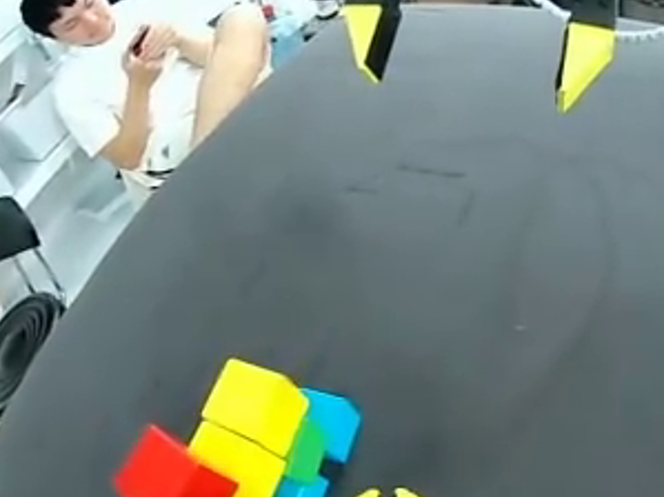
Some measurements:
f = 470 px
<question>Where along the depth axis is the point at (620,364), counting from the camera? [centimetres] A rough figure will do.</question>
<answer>about 22 centimetres</answer>
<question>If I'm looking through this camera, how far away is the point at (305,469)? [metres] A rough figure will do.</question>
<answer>about 0.20 metres</answer>
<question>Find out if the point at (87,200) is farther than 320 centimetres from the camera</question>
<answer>no</answer>
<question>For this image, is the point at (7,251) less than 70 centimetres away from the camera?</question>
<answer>no</answer>
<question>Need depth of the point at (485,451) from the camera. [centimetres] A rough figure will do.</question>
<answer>about 22 centimetres</answer>
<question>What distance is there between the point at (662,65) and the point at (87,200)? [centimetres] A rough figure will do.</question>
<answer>about 207 centimetres</answer>
